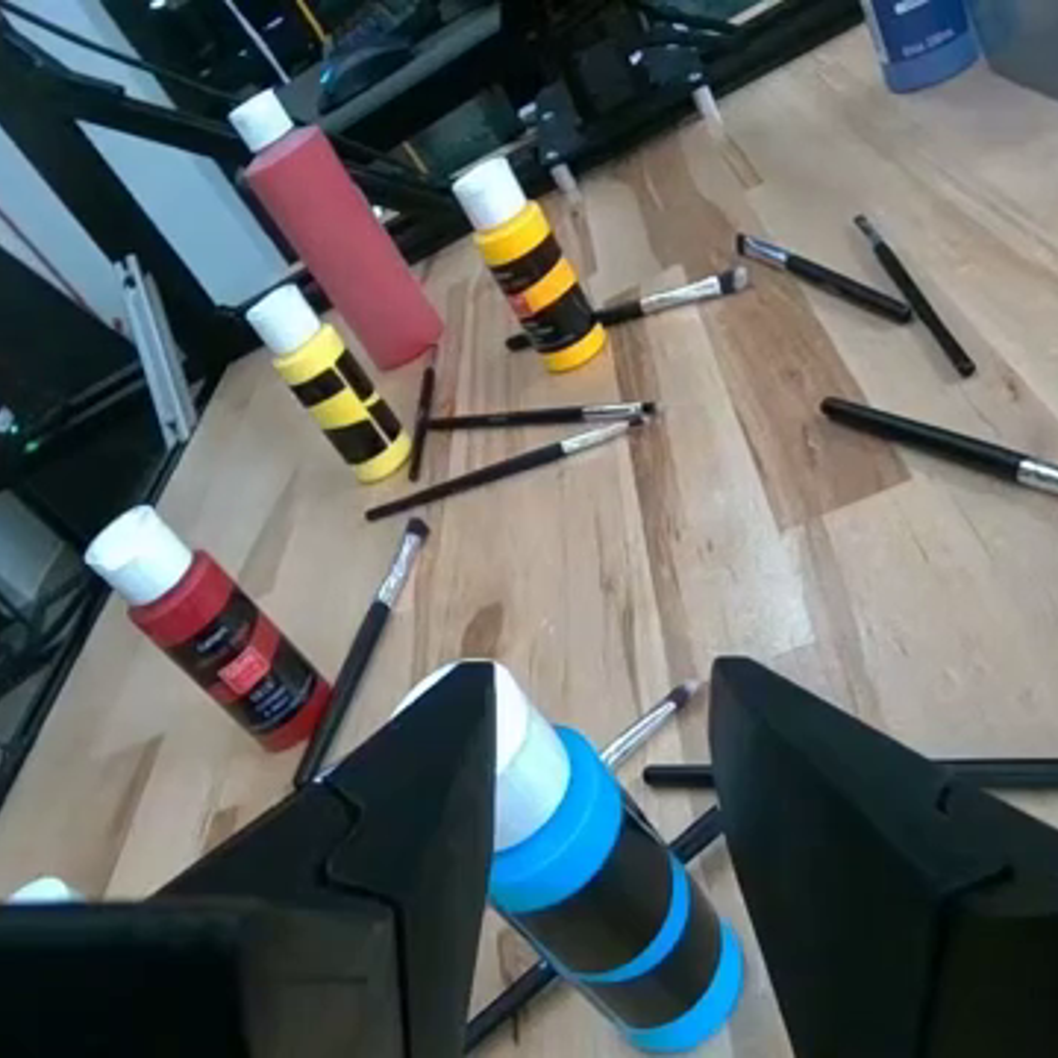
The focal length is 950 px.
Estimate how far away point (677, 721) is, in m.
0.273
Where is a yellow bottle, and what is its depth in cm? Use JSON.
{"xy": [524, 260], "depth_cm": 43.2}
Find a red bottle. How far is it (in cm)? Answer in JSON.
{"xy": [304, 186], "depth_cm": 51.4}
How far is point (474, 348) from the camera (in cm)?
54.4
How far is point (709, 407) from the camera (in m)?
0.382
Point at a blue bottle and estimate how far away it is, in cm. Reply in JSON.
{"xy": [941, 54], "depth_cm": 49.5}
